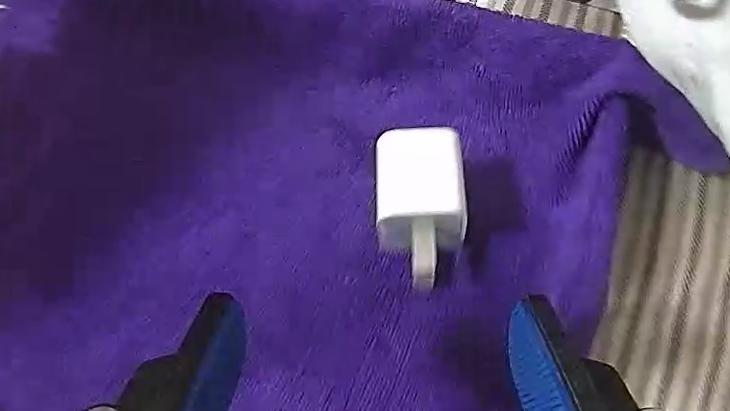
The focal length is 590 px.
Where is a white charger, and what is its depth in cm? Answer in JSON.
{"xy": [421, 195], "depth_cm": 17.0}
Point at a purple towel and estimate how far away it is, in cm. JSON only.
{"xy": [173, 174], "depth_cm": 21.4}
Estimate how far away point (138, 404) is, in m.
0.079
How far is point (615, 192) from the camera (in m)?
0.160
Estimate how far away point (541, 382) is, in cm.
9.5
